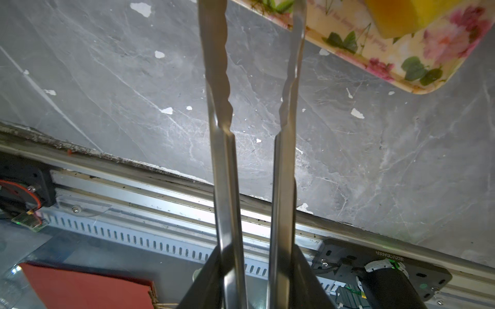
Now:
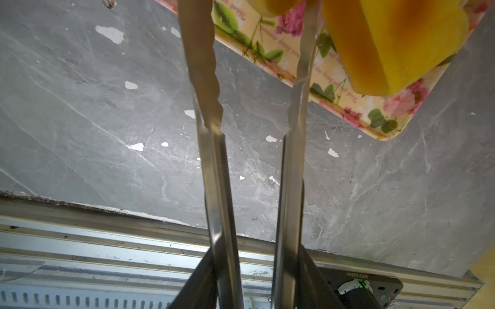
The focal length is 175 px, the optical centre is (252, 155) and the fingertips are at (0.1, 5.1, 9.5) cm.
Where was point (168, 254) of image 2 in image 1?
[198, 209]
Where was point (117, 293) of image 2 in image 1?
[161, 238]
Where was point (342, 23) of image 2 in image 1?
out of view
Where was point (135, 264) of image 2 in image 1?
[173, 215]
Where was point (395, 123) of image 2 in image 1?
[439, 73]
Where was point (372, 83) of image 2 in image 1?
[400, 19]
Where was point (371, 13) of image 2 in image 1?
out of view
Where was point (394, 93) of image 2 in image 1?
[426, 25]
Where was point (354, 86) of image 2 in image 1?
[381, 30]
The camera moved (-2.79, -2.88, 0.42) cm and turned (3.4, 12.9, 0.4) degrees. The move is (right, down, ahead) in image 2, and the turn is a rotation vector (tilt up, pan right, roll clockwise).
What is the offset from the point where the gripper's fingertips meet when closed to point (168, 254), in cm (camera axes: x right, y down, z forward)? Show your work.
In image 1: (198, 209)
Lens distortion: small, but non-square pixels can throw off triangulation
Estimated depth ≈ 21.7 cm
Right of the camera ≈ -10.6 cm
Down from the camera ≈ 11.5 cm
Offset = (right, down, depth) - fingertips = (-10.6, 11.5, 21.7) - (0.1, 5.1, 9.5) = (-10.7, 6.4, 12.2) cm
Would closing now pinch that exact spot? no
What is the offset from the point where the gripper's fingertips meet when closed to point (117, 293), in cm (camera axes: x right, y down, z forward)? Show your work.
In image 1: (161, 238)
Lens distortion: small, but non-square pixels can throw off triangulation
Estimated depth ≈ 22.4 cm
Right of the camera ≈ -17.5 cm
Down from the camera ≈ 16.6 cm
Offset = (right, down, depth) - fingertips = (-17.5, 16.6, 22.4) - (0.1, 5.1, 9.5) = (-17.6, 11.5, 12.9) cm
Would closing now pinch that exact spot? no
